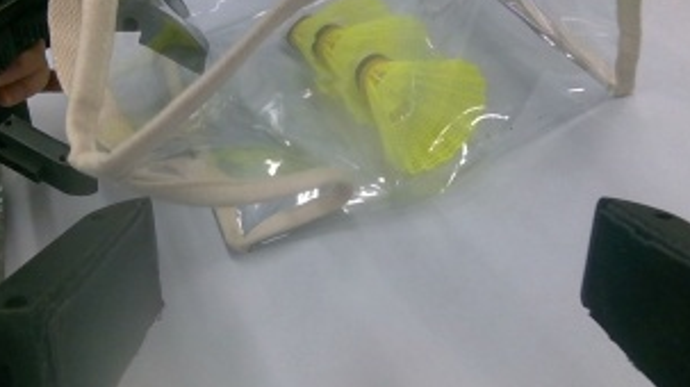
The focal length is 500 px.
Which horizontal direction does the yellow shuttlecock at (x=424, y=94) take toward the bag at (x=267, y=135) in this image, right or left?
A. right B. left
B
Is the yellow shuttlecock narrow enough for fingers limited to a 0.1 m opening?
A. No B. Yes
B
